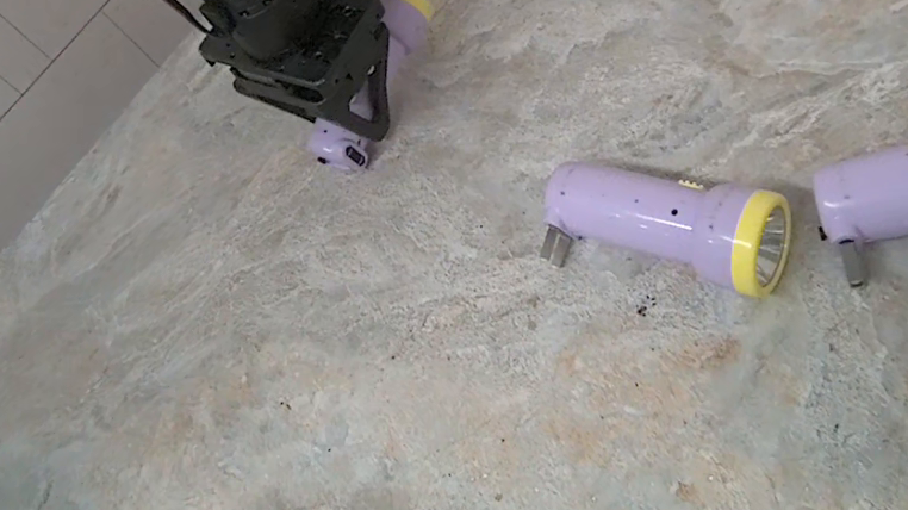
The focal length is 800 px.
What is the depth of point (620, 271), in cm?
42.5
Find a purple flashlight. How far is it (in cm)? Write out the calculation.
Pixel: (711, 228)
Opposite edges: (546, 208), (786, 247)
Size in the image = sqrt((786 - 546)^2 + (247 - 208)^2) = 243 px
Real size ≈ 12.2 cm
Distance = focal length * real size / size in the image = 800 * 12.2 / 243 = 40.2 cm
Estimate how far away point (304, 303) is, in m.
0.50
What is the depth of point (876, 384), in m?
0.34
